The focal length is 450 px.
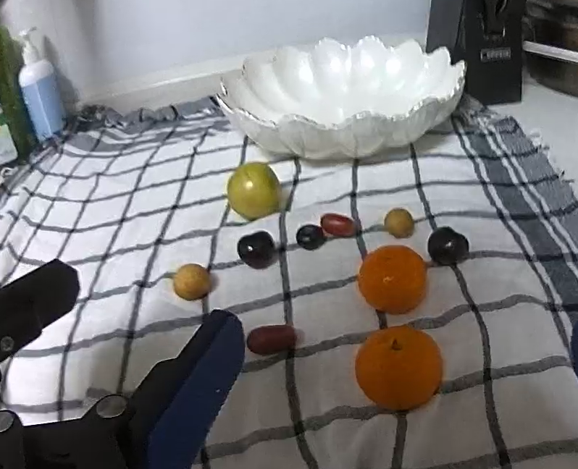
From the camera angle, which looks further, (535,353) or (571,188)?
(571,188)

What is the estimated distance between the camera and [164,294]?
0.34 m

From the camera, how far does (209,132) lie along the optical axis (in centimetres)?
56.6

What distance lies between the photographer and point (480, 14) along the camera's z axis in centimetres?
44.9

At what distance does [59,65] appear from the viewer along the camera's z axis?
62.5 cm

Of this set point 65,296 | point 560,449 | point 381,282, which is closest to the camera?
point 65,296

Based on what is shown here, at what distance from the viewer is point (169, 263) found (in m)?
0.36

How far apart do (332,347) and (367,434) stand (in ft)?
0.22

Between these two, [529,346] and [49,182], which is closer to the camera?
[529,346]

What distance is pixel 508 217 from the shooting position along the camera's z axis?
33.4 cm

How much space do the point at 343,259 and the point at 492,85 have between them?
0.34 meters

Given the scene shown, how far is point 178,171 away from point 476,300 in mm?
351

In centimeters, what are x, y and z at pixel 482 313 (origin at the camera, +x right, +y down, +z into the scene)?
(12.1, 5.3, 26.4)

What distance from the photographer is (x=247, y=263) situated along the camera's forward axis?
1.127ft

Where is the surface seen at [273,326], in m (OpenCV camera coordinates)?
(-0.011, 0.057, 0.279)

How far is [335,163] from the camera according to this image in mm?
448

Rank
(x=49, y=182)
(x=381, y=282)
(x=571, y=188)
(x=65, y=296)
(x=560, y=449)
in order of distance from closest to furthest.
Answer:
1. (x=65, y=296)
2. (x=560, y=449)
3. (x=381, y=282)
4. (x=571, y=188)
5. (x=49, y=182)

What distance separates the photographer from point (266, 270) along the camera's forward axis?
341 mm

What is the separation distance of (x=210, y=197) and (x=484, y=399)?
0.31 meters

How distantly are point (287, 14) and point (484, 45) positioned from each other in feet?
0.97

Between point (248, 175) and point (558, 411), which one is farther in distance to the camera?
point (248, 175)

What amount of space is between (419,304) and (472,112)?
0.30 meters

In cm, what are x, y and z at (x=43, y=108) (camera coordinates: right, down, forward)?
(-38.7, -17.1, 59.2)
